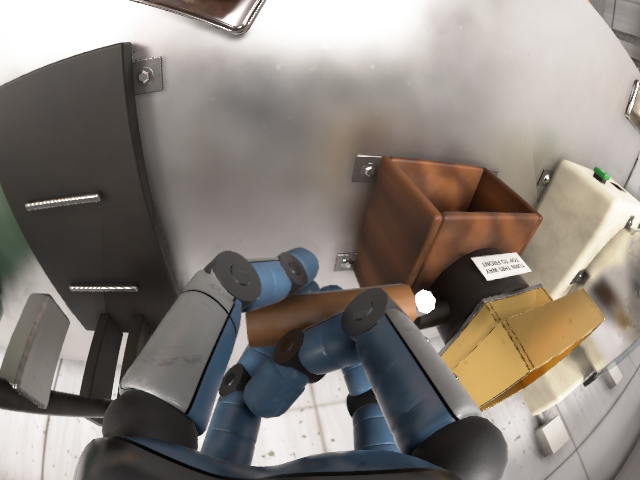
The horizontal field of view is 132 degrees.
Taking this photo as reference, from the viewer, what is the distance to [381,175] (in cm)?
24.6

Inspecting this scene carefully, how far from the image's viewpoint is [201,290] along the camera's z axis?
65 millimetres

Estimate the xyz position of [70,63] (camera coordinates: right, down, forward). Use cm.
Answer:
(-18.0, -12.7, 11.3)

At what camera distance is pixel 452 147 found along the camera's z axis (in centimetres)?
25.3

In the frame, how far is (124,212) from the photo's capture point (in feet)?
0.668

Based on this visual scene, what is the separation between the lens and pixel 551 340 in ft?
0.378

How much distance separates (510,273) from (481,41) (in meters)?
0.209

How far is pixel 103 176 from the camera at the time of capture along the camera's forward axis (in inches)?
6.99

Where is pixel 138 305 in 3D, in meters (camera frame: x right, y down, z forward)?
(-0.219, 0.079, 0.280)

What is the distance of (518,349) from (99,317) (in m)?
0.420

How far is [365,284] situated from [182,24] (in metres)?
0.296

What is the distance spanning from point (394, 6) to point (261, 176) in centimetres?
18.4

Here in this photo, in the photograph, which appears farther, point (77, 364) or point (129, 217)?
point (77, 364)

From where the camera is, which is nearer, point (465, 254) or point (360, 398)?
point (360, 398)

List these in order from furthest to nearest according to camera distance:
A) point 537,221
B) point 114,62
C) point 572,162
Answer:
point 572,162, point 537,221, point 114,62

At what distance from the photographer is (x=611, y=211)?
8.28 inches

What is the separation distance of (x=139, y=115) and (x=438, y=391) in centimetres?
24.7

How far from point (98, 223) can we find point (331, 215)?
232 mm

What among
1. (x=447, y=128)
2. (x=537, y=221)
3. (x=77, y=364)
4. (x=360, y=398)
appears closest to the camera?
(x=360, y=398)

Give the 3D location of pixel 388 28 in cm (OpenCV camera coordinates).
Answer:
(5.4, -16.6, 17.0)

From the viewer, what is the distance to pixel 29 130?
0.417 ft

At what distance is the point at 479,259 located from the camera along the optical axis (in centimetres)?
18.9

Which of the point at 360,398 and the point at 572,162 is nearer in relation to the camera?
the point at 360,398
